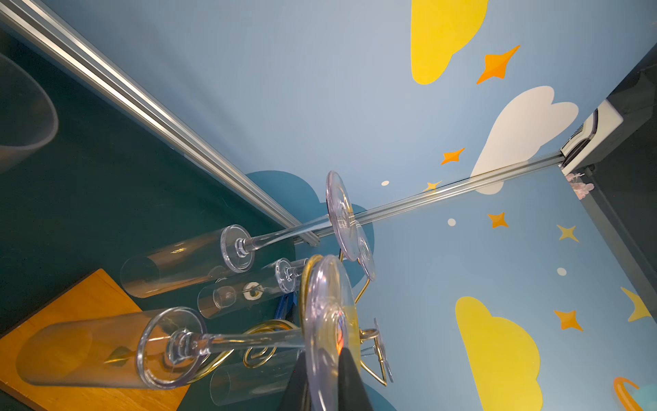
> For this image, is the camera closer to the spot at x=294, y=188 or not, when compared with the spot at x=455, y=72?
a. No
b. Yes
a. No
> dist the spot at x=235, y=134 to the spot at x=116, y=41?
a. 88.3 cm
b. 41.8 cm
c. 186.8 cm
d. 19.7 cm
d. 19.7 cm
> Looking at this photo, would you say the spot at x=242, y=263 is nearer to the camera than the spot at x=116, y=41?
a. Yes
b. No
a. Yes
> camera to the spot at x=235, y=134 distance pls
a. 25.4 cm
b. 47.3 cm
b. 47.3 cm
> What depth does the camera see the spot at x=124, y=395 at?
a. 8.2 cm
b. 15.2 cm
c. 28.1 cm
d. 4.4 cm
c. 28.1 cm
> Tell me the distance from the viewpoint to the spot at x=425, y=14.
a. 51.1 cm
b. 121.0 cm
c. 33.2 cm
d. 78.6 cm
c. 33.2 cm
